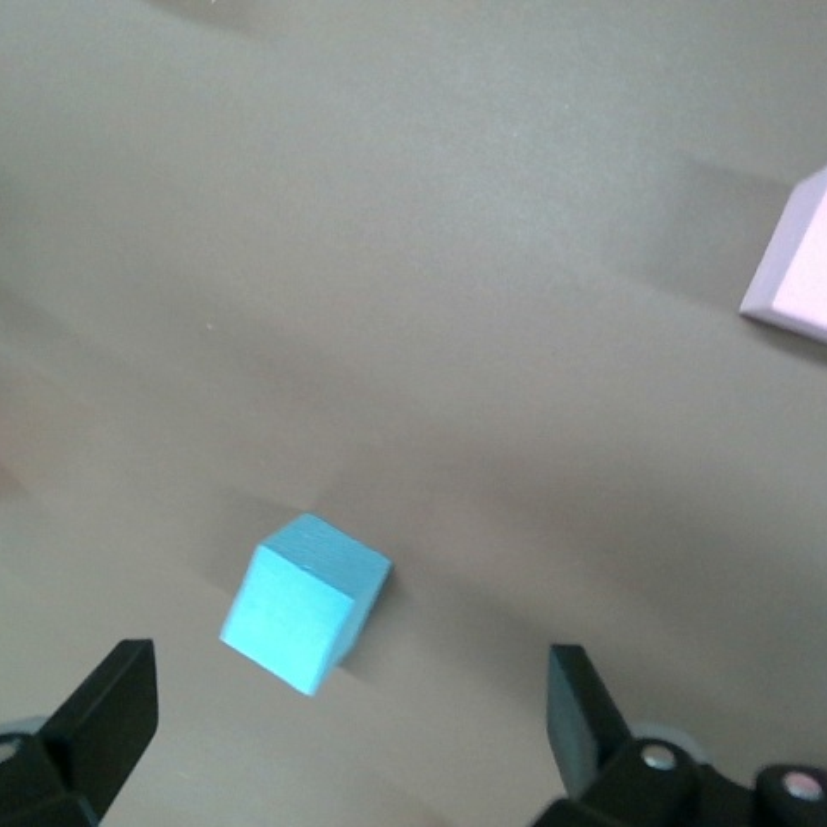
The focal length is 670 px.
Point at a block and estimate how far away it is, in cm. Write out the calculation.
Position in the image: (304, 602)
Edges: (264, 666), (342, 532)
Size in pixels = sqrt((342 - 264)**2 + (666 - 532)**2) = 155 px
Actual size ~ 8.3 cm
Depth = focal length * actual size / size in pixels = 670 * 8.3 / 155 = 35.9 cm
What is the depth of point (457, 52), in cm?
33.8
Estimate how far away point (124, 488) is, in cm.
43.5
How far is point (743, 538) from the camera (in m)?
0.330
